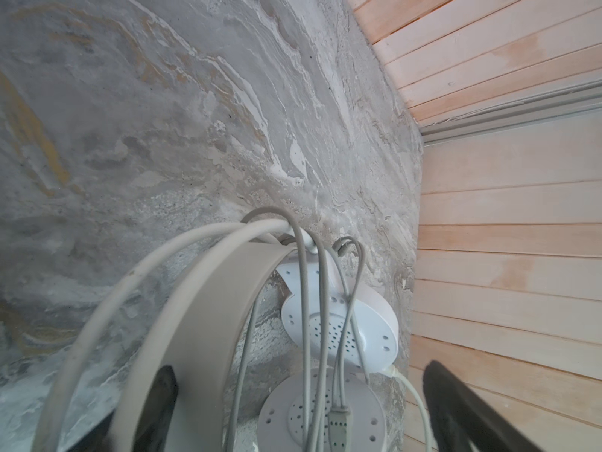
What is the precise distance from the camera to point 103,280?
134mm

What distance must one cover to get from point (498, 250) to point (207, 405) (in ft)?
2.021

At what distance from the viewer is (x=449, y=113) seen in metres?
0.569

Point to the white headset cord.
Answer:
(303, 313)

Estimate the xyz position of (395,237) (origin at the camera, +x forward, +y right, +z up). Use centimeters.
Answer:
(45.9, 17.1, -2.0)

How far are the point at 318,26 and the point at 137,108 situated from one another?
0.225 metres

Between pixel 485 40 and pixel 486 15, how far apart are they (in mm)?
44

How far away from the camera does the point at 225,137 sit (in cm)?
19.1

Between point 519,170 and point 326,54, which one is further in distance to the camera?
point 519,170

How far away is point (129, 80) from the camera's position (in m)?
0.144

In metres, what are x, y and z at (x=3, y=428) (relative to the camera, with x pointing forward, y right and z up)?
(0.106, -0.129, -0.082)

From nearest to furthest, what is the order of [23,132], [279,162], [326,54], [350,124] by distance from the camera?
[23,132] < [279,162] < [326,54] < [350,124]

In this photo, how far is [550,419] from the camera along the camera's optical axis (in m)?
0.429

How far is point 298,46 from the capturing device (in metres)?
0.256

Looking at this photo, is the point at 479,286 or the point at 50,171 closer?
the point at 50,171

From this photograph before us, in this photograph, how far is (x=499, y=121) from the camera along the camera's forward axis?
53.2 centimetres

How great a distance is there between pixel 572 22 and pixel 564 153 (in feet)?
0.691

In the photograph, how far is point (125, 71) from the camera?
0.143 meters
